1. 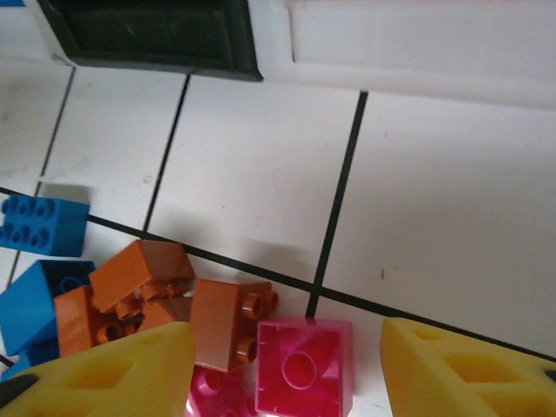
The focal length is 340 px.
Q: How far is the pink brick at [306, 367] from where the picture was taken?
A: 12 cm
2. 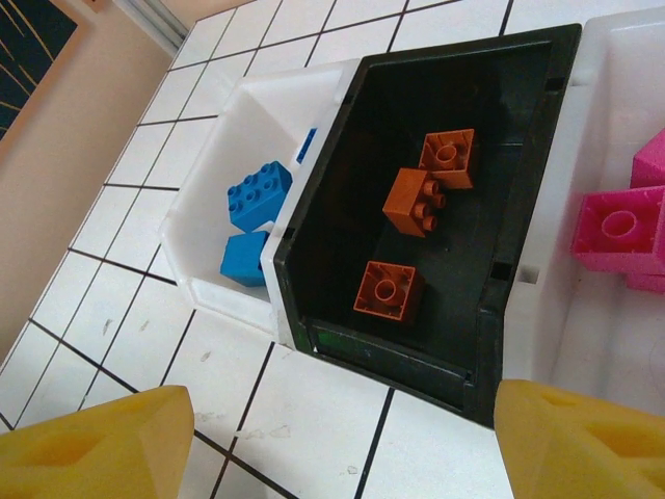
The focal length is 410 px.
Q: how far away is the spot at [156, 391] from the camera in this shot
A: 8 cm
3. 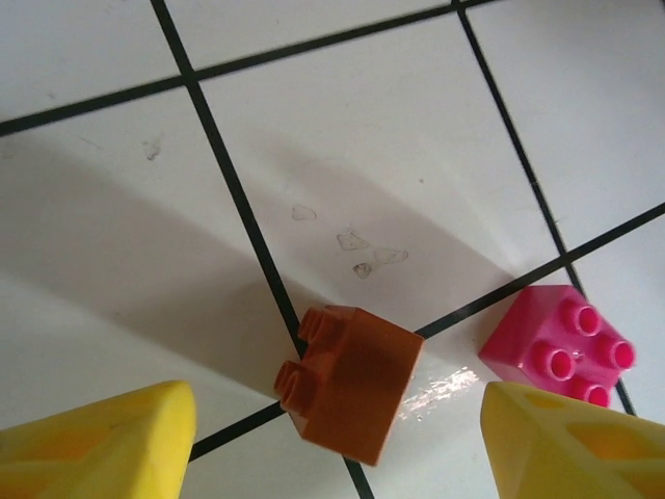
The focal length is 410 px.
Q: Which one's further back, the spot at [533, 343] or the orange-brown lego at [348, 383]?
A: The spot at [533, 343]
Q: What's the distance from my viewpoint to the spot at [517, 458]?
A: 8 cm
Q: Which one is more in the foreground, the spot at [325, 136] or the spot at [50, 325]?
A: The spot at [50, 325]
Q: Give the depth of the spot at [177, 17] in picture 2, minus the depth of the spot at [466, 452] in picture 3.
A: 53 cm
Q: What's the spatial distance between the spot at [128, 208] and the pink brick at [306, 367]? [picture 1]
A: 13 cm
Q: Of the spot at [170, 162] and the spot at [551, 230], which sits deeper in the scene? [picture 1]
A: The spot at [170, 162]
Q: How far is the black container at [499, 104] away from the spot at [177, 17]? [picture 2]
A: 63 cm
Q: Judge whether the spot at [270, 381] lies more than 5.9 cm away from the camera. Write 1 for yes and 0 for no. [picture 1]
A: 1
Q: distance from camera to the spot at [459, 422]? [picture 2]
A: 21 cm
